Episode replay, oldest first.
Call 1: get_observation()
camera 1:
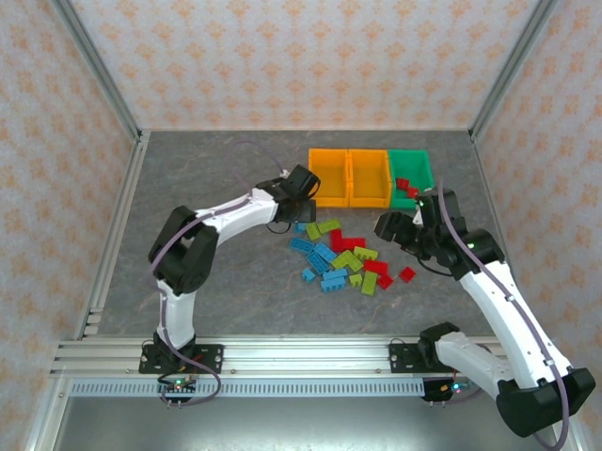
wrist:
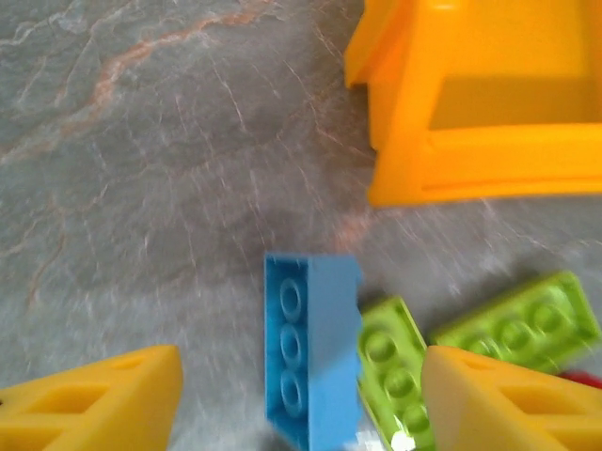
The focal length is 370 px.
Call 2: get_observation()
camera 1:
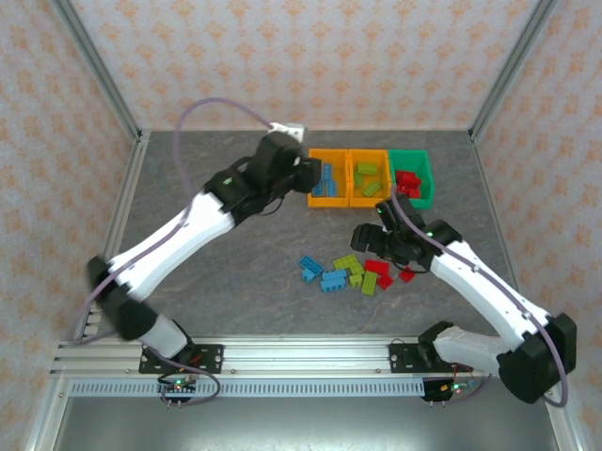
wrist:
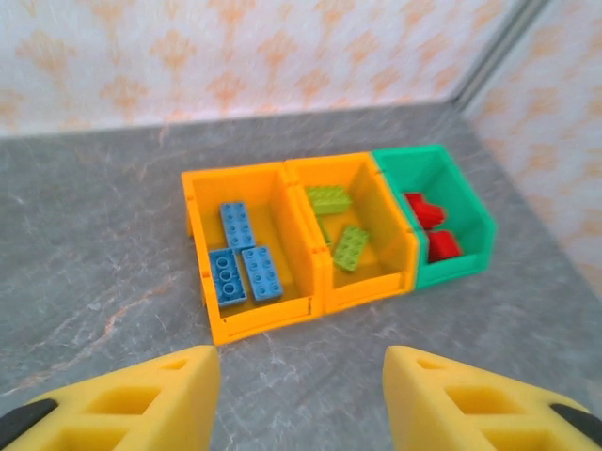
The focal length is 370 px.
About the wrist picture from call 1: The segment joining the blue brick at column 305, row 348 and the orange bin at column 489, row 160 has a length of 0.084 meters.
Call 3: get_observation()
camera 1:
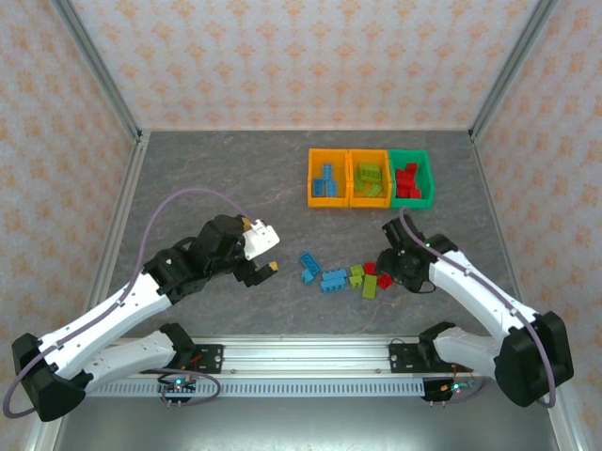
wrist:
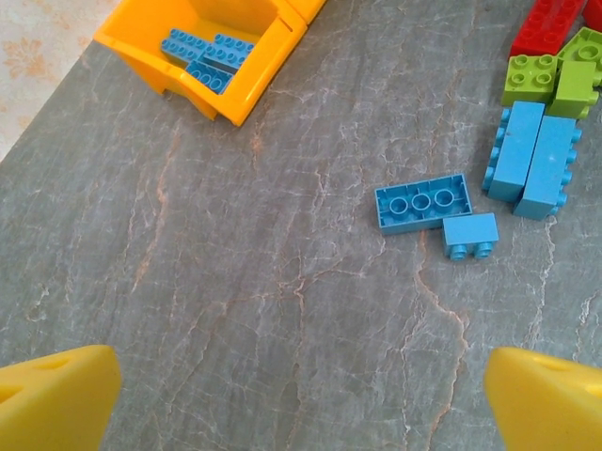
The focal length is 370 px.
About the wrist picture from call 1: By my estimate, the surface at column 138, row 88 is 0.145 meters from the camera.
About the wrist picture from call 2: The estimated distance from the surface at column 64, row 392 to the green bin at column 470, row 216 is 0.506 meters.
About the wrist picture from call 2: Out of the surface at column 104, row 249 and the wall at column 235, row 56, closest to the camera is the surface at column 104, row 249.
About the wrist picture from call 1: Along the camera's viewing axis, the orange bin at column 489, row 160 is 0.116 meters out.
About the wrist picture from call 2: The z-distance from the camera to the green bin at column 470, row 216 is 0.490 meters.
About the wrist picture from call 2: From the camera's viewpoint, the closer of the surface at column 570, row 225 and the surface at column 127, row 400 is the surface at column 127, row 400.
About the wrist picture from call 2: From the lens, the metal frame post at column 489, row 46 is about 0.671 meters away.
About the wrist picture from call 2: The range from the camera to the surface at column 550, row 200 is 0.649 meters.
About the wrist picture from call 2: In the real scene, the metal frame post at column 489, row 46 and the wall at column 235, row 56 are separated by 0.476 meters, point to point.
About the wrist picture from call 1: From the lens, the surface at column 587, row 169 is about 0.124 meters away.
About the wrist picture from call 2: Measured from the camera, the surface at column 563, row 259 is 0.578 meters away.
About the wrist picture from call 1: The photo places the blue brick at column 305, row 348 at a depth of 0.121 meters.
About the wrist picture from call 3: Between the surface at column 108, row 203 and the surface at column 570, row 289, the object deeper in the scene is the surface at column 108, row 203.
